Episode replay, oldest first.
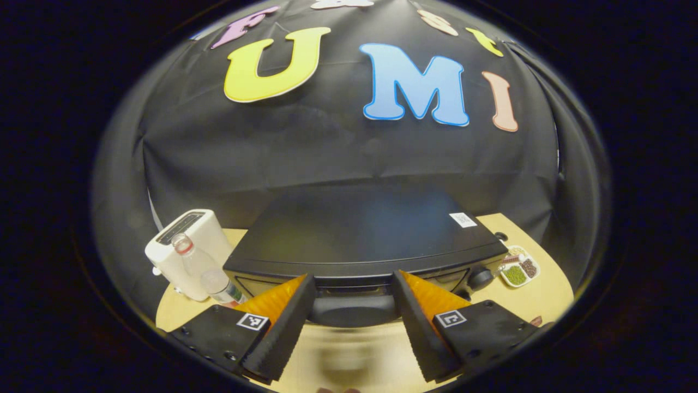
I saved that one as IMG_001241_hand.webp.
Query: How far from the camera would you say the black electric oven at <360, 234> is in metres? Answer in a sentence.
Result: The black electric oven at <360, 234> appears at a camera distance of 0.196 m.
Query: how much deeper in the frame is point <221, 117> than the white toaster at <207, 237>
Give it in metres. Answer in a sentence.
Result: Point <221, 117> sits deeper in the scene than the white toaster at <207, 237>, by 0.047 m.
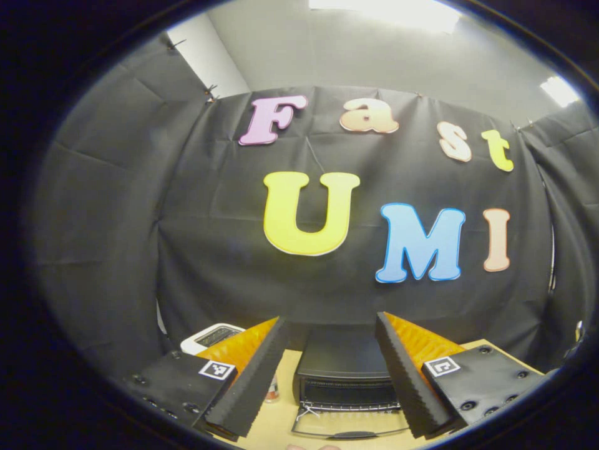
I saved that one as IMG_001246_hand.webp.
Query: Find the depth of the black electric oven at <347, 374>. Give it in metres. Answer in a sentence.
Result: The depth of the black electric oven at <347, 374> is 0.286 m.
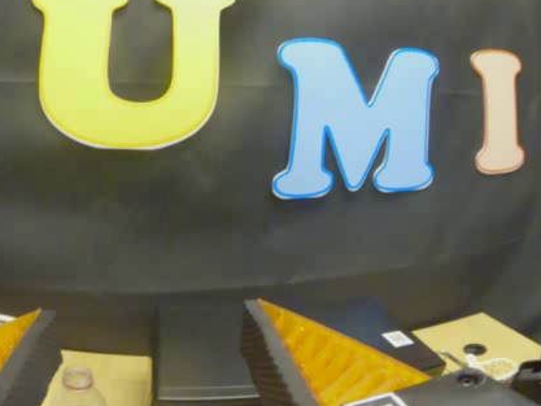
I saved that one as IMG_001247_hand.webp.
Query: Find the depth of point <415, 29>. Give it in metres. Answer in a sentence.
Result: From the look of it, point <415, 29> is 0.772 m from the camera.
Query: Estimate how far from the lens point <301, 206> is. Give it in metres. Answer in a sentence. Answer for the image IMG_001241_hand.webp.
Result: The image puts point <301, 206> at a depth of 0.272 m.
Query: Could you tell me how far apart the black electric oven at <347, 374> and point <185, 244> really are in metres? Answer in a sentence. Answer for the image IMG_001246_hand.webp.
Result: In the real scene, the black electric oven at <347, 374> and point <185, 244> are separated by 0.759 m, point to point.
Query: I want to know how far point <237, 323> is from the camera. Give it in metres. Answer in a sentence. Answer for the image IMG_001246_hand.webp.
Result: Measured from the camera, point <237, 323> is 0.677 m away.
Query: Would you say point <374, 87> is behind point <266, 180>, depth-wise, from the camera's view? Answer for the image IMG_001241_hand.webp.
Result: No
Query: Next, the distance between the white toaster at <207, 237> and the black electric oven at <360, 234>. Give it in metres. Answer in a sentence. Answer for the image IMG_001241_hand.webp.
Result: distance from the white toaster at <207, 237> to the black electric oven at <360, 234> is roughly 0.356 m
